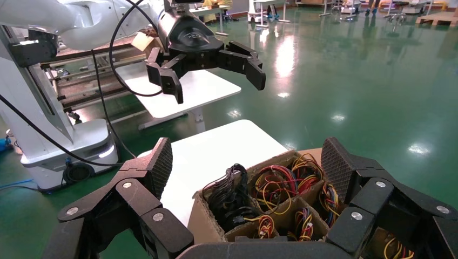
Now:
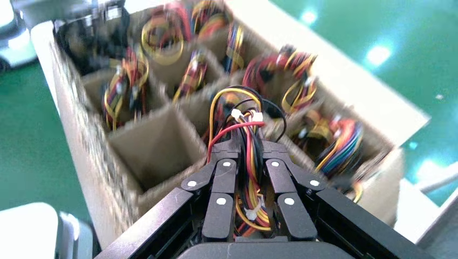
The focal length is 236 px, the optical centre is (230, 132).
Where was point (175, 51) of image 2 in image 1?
[285, 204]
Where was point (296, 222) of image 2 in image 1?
on the gripper
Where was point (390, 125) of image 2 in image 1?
out of view
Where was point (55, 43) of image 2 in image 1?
[203, 200]
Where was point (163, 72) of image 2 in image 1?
[276, 219]
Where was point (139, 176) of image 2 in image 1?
out of view
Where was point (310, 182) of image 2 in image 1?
on the gripper
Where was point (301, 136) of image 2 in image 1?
out of view
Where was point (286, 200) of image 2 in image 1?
on the gripper
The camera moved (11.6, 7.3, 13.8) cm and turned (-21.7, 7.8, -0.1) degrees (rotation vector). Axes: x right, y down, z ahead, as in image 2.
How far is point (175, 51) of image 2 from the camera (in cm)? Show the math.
Same point in image 1: (285, 204)
Lens distortion: small
Corrected for the turn = (285, 204) rotated by (21.7, -7.8, 0.1) degrees = (250, 112)
Shift in x = 250 - 175 = 75 px
Pixels from centre = 250 - 230 = 20 px
Depth = (focal length * move right - pixels from centre * move ahead) / shift = (236 * 11.6 - 20 * 13.8) / 75 = (2737.6 - 276) / 75 = 2461.6 / 75 = 32.8 cm
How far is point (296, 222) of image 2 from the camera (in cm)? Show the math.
Same point in image 1: it moves with the camera, so can't triangulate
Depth ≈ 8.0 cm
